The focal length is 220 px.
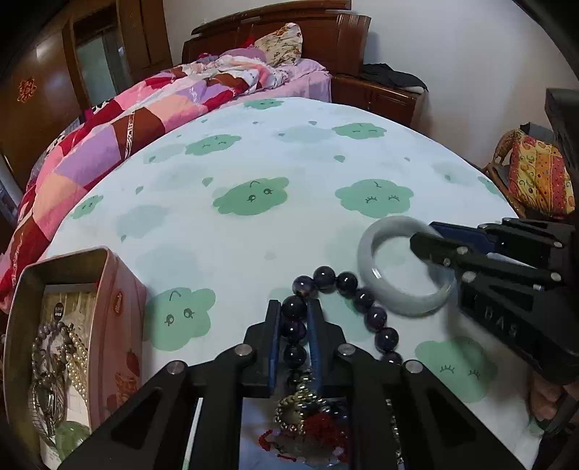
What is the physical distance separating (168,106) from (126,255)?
791 mm

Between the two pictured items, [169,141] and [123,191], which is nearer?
[123,191]

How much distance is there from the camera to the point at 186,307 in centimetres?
13.0

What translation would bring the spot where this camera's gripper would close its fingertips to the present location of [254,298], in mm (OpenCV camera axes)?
(-23, -5, 2)

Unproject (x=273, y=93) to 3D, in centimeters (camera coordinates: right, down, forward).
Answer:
(-8.6, -72.9, 85.4)

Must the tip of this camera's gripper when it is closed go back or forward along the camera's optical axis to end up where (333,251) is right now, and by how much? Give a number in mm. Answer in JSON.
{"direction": "forward", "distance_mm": 19}

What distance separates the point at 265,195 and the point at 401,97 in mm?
1215

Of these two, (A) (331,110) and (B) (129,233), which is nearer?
(B) (129,233)

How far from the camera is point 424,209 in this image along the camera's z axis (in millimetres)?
167

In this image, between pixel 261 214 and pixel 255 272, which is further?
pixel 261 214

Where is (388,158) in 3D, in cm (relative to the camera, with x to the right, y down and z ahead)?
(10.3, -9.7, 20.8)

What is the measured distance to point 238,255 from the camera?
151 millimetres

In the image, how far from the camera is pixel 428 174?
7.55 inches

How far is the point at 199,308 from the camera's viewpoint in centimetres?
13.0

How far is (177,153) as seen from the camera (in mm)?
235

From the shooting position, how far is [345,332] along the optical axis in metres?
0.117

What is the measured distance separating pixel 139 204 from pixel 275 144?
0.160 metres

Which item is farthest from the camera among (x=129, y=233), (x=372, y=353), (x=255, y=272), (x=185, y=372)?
(x=129, y=233)

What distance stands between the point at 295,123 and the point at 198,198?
162mm

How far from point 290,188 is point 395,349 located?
5.78 inches

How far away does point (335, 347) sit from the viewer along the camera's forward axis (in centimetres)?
8.1

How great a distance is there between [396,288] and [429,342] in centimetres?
4.2

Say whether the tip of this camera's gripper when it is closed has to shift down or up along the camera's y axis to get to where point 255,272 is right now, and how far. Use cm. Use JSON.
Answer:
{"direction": "up", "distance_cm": 2.0}

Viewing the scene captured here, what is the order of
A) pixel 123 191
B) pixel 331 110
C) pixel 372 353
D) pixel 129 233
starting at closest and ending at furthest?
pixel 372 353, pixel 129 233, pixel 123 191, pixel 331 110

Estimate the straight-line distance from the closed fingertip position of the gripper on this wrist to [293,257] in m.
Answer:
0.034

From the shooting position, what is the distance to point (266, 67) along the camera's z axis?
83.6cm

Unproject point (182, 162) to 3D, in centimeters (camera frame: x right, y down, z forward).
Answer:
(-12.7, -10.1, 22.2)
